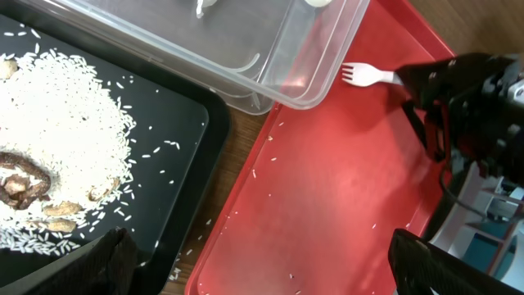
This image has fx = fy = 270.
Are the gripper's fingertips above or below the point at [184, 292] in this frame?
Above.
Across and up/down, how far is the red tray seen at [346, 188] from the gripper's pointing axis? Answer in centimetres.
Right by 10.5 cm, down by 11.7 cm.
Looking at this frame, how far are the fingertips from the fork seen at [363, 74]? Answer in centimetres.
26.5 cm.
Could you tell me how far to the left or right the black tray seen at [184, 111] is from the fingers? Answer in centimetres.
Left by 7.0 cm.
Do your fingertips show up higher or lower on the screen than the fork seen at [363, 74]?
Lower.
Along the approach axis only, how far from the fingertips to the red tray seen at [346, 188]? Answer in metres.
0.203 m.
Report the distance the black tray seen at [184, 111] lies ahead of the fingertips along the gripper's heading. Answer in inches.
6.3 in.
